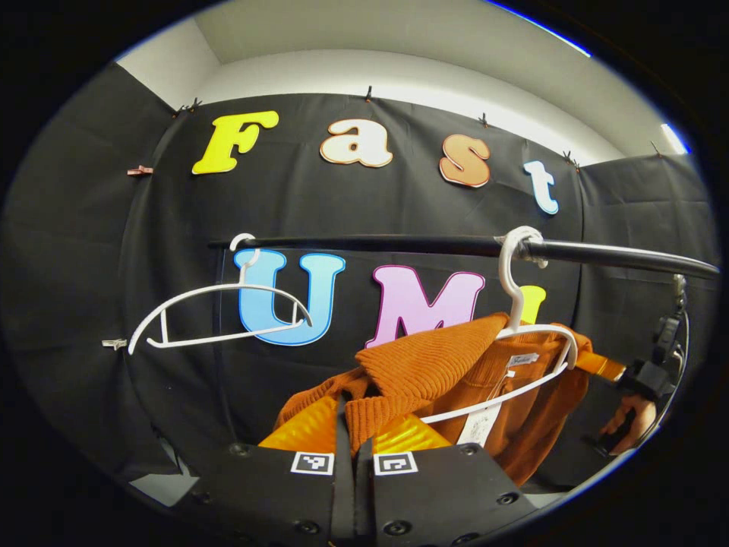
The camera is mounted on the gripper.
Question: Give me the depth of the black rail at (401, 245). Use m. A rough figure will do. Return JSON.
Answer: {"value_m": 0.20}

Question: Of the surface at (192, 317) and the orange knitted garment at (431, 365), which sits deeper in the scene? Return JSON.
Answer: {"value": "surface at (192, 317)"}

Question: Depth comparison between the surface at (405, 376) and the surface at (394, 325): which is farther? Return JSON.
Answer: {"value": "surface at (394, 325)"}

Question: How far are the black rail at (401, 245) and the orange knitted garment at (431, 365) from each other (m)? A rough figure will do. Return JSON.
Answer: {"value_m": 0.12}

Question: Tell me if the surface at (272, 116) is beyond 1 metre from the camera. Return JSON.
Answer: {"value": false}

